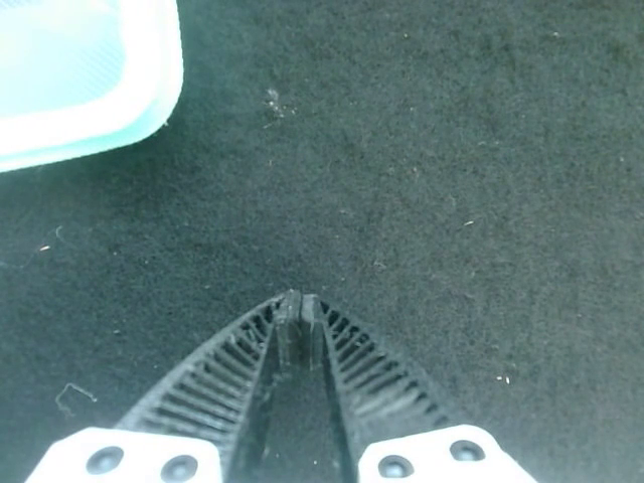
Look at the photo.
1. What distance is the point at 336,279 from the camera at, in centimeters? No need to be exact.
15 centimeters
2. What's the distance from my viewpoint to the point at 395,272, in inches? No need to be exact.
6 inches
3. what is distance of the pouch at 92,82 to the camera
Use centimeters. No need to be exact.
15 centimeters
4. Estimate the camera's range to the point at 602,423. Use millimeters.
143 millimeters
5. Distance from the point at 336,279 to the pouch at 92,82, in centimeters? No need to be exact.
11 centimeters
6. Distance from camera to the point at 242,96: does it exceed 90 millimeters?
yes
